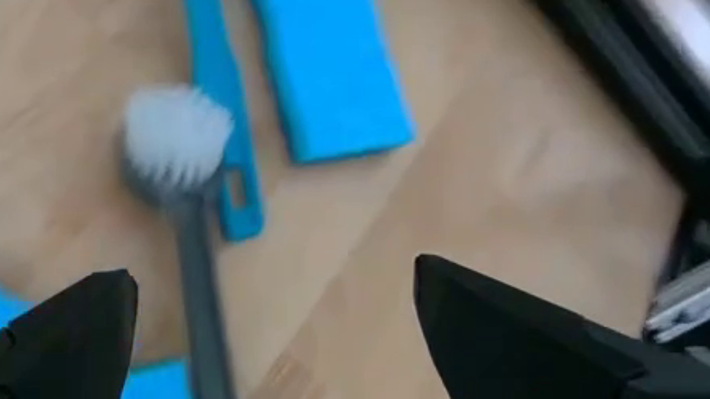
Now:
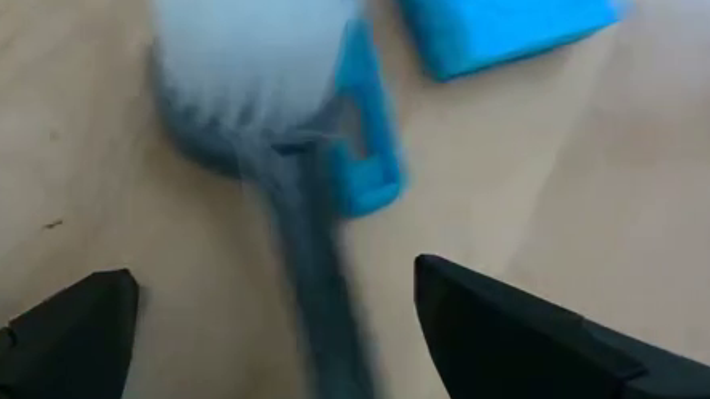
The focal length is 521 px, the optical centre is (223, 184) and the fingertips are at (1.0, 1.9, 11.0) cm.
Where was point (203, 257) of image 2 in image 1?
[136, 254]
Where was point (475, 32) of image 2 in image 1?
[316, 139]
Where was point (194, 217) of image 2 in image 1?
[134, 230]
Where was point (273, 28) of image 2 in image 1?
[186, 134]
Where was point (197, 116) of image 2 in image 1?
[141, 174]
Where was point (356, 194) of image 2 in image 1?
[232, 227]
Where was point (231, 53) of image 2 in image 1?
[162, 145]
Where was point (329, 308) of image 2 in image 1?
[203, 300]
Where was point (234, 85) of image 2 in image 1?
[162, 161]
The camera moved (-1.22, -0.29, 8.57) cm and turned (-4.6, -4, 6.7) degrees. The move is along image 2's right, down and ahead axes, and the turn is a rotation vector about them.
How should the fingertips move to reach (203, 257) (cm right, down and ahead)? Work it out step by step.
In image 1: (136, 254)
Lens distortion: small
Without the rotation = (136, 254) rotated by (4.6, 4, -6.7) degrees = (180, 219)
Disparity in y = 219 - 257 = -38 px
Pixels from centre = 219 - 184 = 35 px
Depth = (focal length * move down - pixels from centre * move ahead) / disparity = (521 * (-0.29) - 35 * 8.57) / (-38) = (-151.09 - 299.95) / (-38) = -451.04 / (-38) = 11.9 cm
Right of the camera = (x - centre x) * depth / focal length = (203 - 223) * 11.9 / 521 = -0.5 cm
Down from the camera = (y - centre y) * depth / focal length = (257 - 184) * 11.9 / 521 = 1.7 cm
Offset = (right, down, depth) - fingertips = (-0.5, 1.7, 11.9) - (1.0, 1.9, 11.0) = (-1.5, -0.2, 0.9) cm
Between the fingers? maybe
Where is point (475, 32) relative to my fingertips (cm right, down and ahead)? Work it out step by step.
In image 1: (316, 139)
Lens distortion: small
Without the rotation = (316, 139) rotated by (4.6, 4, -6.7) degrees = (347, 83)
Disparity in x = 347 - 475 = -128 px
Pixels from centre = 347 - 223 = 124 px
Depth = (focal length * move right - pixels from centre * move ahead) / disparity = (521 * (-1.22) - 124 * 8.57) / (-128) = (-635.62 - 1062.68) / (-128) = -1698.3 / (-128) = 13.3 cm
Right of the camera = (x - centre x) * depth / focal length = (475 - 223) * 13.3 / 521 = 6.4 cm
Down from the camera = (y - centre y) * depth / focal length = (32 - 184) * 13.3 / 521 = -3.9 cm
Offset = (right, down, depth) - fingertips = (6.4, -3.9, 13.3) - (1.0, 1.9, 11.0) = (5.4, -5.8, 2.3) cm
Between the fingers? no
